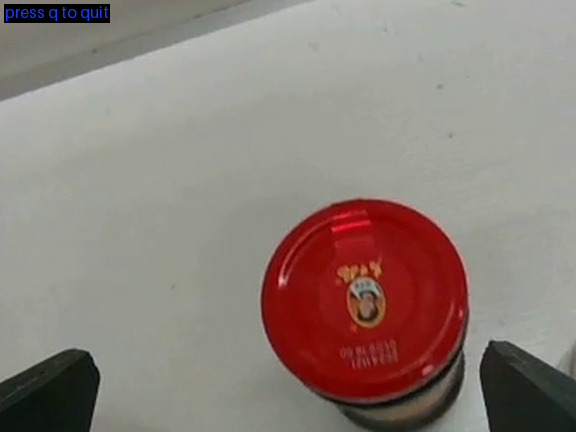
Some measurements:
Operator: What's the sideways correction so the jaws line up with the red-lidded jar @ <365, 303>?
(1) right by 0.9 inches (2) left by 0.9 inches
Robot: 1
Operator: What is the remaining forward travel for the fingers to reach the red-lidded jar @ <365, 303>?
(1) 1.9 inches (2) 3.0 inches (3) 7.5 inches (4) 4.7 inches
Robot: 1
